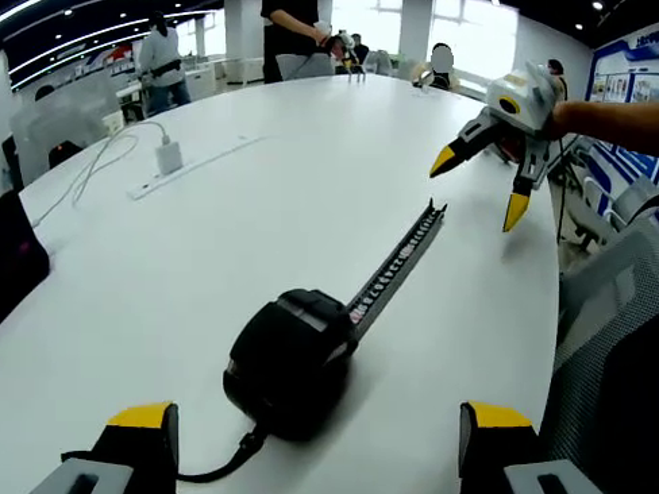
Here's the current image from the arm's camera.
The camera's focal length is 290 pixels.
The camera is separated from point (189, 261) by 28.7 cm.
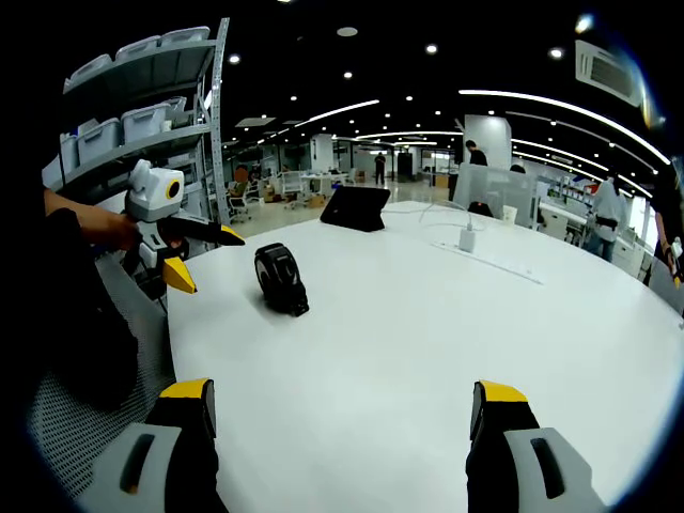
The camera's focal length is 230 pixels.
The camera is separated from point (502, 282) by 35.8 cm.
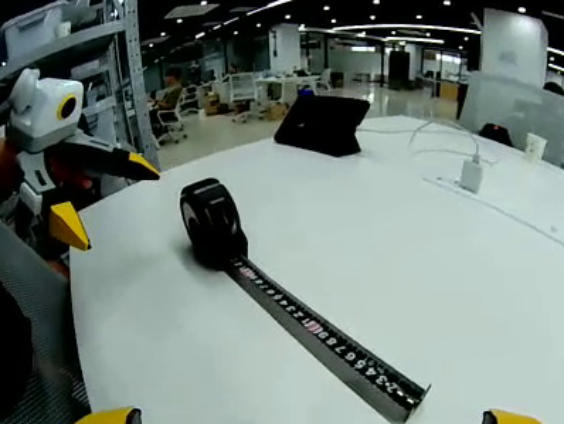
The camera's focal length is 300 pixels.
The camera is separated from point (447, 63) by 462.7 cm.
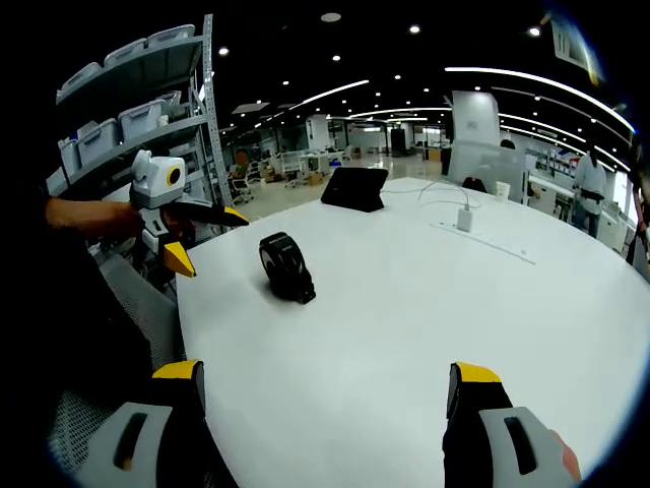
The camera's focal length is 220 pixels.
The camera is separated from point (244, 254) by 46.7 cm.
